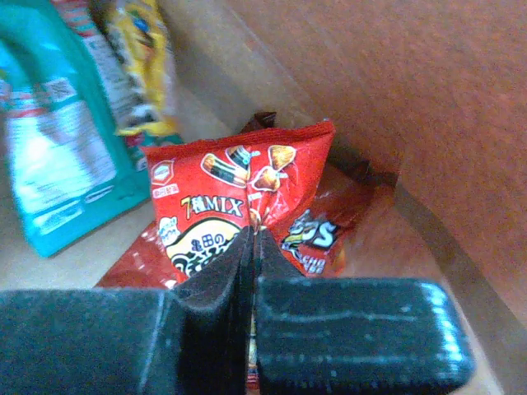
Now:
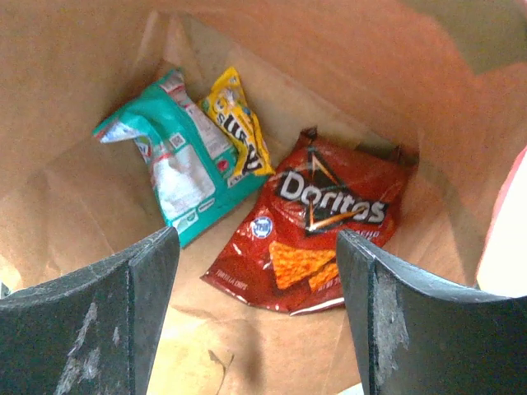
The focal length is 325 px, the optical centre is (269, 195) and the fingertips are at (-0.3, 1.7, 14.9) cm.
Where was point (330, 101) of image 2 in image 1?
[301, 84]
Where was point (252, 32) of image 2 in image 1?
out of view
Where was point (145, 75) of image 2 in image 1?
out of view
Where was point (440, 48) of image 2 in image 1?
out of view
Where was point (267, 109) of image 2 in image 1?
[213, 69]
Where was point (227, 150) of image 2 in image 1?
[144, 116]
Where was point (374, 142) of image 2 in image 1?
[341, 150]
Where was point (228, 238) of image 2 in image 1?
[128, 244]
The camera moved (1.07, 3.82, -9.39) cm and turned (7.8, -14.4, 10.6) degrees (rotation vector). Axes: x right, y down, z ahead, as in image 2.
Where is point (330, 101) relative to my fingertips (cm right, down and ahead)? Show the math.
Same point in image 1: (301, 84)
Lens distortion: small
With the camera's turn undone = (301, 84) rotated by (-7.8, 14.4, -10.6) degrees = (366, 116)
Parallax in x = 366 - 330 = 36 px
Pixels from centre = 366 - 269 = 97 px
Depth = (focal length * move right - pixels from centre * move ahead) / parallax = (325 * 1.07 - 97 * (-9.39)) / 36 = (347.75 - (-910.83)) / 36 = 1258.58 / 36 = 35.0 cm
Right of the camera = (x - centre x) * depth / focal length = (330 - 269) * 35.0 / 325 = 6.6 cm
Down from the camera = (y - centre y) * depth / focal length = (101 - 195) * 35.0 / 325 = -10.1 cm
From the fingertips = (right, down, depth) - fingertips = (6.6, -10.1, 35.0) - (-0.3, 1.7, 14.9) = (6.9, -11.8, 20.1) cm
Between the fingers? no
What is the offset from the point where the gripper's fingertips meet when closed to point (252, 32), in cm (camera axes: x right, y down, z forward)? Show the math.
Same point in image 1: out of view, so can't triangulate
Estimated depth: about 30.1 cm
Right of the camera = (x - centre x) * depth / focal length = (252 - 269) * 30.1 / 325 = -1.6 cm
Down from the camera = (y - centre y) * depth / focal length = (32 - 195) * 30.1 / 325 = -15.1 cm
From the fingertips = (right, down, depth) - fingertips = (-1.6, -15.1, 30.1) - (-0.3, 1.7, 14.9) = (-1.3, -16.8, 15.2) cm
Between the fingers? no
